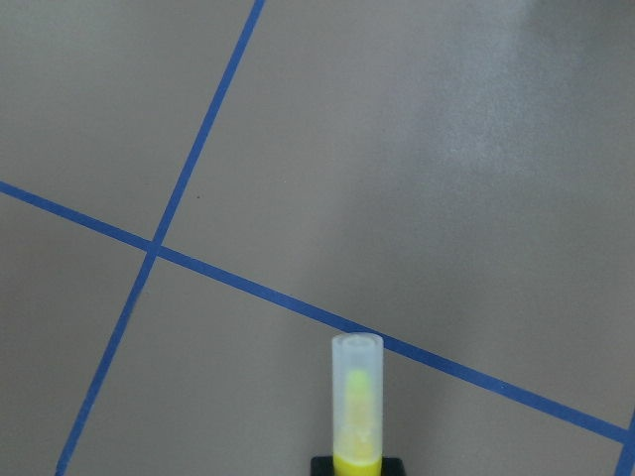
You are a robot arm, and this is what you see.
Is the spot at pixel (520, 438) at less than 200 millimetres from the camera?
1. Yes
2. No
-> 2. No
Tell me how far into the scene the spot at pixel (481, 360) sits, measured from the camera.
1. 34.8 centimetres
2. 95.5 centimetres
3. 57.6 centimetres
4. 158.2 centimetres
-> 1. 34.8 centimetres
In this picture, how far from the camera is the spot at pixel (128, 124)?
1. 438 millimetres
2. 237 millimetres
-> 1. 438 millimetres
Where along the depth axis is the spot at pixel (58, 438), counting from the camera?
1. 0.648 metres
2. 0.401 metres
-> 2. 0.401 metres
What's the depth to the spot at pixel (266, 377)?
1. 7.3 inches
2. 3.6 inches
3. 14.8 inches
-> 3. 14.8 inches
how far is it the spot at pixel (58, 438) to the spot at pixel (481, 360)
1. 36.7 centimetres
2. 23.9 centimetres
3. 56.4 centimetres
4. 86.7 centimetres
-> 1. 36.7 centimetres
